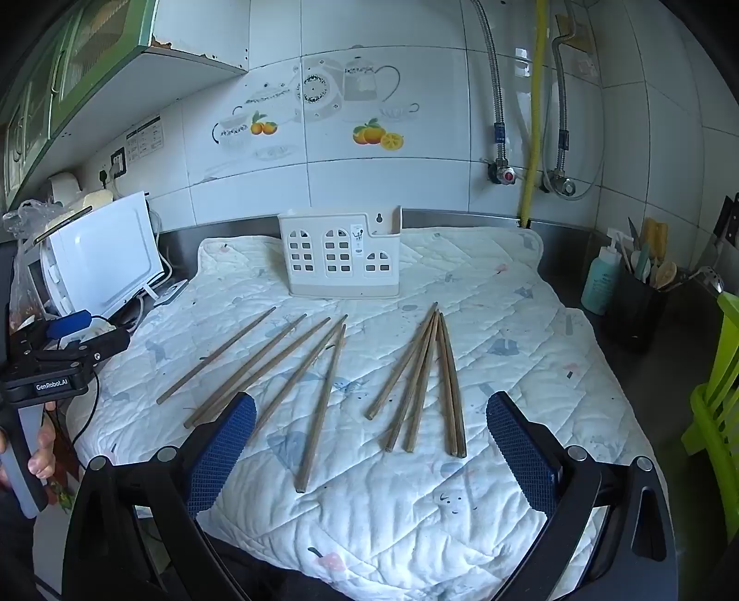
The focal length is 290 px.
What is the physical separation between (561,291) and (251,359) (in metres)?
0.57

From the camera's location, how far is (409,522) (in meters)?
0.17

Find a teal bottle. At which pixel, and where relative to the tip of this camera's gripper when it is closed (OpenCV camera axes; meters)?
(600, 282), offset (0.414, -0.094, 0.253)

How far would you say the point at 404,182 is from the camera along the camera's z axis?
1.714 feet

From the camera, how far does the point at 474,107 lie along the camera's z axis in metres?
0.42

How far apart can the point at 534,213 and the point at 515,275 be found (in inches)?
5.77

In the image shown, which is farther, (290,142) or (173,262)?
(173,262)

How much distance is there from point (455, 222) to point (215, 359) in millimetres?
489

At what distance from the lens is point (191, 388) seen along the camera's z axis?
0.30 meters

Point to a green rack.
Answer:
[720, 393]

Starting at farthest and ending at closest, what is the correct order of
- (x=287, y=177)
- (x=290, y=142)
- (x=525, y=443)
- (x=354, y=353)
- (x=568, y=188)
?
(x=287, y=177) > (x=290, y=142) > (x=568, y=188) > (x=354, y=353) > (x=525, y=443)

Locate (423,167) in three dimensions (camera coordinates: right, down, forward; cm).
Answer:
(10.7, -28.9, 50.1)

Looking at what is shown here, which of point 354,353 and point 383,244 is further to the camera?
point 383,244

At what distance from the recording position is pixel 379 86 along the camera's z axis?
0.42 m

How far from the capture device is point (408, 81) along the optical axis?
1.334 ft

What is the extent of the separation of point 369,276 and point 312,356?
0.17 meters

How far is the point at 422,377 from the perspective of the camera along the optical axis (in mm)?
308

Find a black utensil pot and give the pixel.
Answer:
(639, 301)

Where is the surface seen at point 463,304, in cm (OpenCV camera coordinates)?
(15.3, -1.5, 43.9)

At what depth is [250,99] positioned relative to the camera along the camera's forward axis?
0.44m
